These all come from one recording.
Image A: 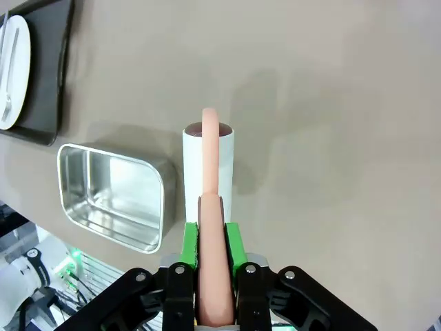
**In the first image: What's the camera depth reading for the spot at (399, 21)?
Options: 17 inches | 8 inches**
8 inches

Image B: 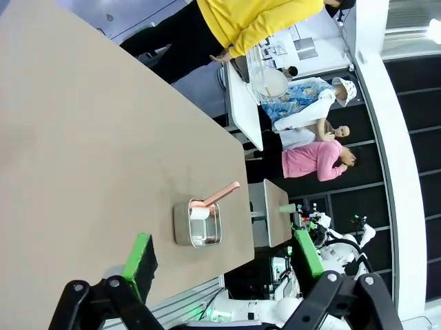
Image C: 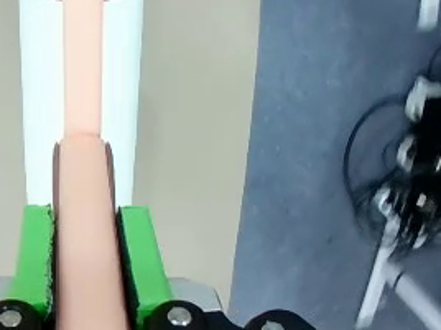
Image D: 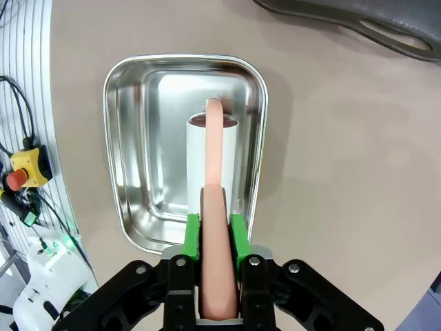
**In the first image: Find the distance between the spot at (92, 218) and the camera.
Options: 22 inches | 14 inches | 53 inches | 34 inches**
14 inches

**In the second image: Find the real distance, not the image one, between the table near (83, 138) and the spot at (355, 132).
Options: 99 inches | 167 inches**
167 inches

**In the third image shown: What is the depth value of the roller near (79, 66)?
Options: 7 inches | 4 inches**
7 inches

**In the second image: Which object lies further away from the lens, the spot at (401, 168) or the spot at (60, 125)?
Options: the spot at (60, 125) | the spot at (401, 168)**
the spot at (401, 168)

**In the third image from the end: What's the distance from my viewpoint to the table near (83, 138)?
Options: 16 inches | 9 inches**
16 inches

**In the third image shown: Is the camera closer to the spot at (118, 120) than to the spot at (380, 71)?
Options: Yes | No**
Yes

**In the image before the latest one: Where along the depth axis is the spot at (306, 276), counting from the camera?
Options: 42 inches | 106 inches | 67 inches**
67 inches

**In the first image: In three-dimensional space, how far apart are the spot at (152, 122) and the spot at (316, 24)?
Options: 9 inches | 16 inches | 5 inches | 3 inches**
9 inches

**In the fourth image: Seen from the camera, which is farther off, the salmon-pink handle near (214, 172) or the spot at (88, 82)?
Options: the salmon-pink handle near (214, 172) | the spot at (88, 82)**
the spot at (88, 82)

